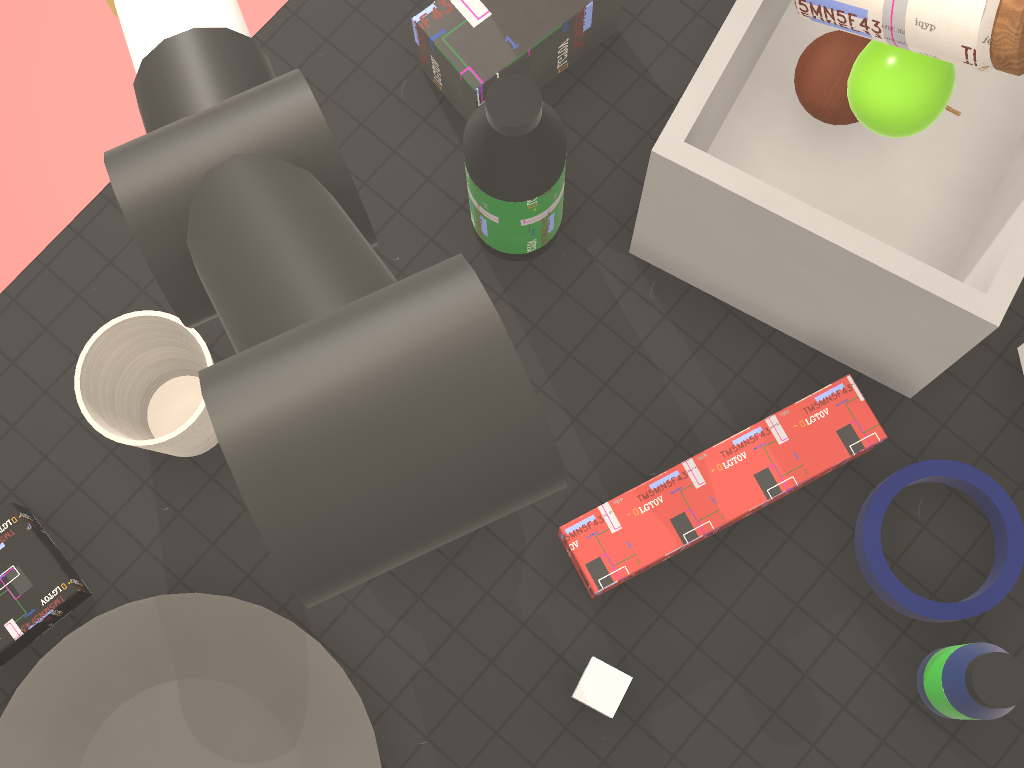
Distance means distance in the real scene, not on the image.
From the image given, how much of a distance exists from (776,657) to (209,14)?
50.4cm

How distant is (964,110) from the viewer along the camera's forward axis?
92.0 centimetres

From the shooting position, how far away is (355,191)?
0.521 metres

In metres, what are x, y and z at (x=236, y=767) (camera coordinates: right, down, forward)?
(-0.163, 0.228, 0.830)

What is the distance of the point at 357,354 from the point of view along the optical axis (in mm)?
374

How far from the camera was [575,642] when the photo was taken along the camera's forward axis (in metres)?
0.848

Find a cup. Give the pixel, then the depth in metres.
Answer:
(146, 384), 0.867 metres

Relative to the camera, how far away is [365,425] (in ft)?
1.204

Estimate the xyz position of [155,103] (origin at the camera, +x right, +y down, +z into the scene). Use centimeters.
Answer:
(-14.1, -11.1, 55.2)

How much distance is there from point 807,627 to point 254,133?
0.494 m

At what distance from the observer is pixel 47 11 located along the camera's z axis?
1910mm

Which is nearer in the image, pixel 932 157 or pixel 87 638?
pixel 87 638

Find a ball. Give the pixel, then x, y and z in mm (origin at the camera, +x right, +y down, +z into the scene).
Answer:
[828, 76], at (196, -191, 868)

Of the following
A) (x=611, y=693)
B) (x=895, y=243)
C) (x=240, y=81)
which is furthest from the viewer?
(x=895, y=243)

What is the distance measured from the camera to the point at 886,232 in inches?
35.49

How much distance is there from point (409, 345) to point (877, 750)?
0.568 meters

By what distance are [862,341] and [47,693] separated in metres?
0.527

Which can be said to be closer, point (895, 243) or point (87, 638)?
point (87, 638)

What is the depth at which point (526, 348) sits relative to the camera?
89.0cm
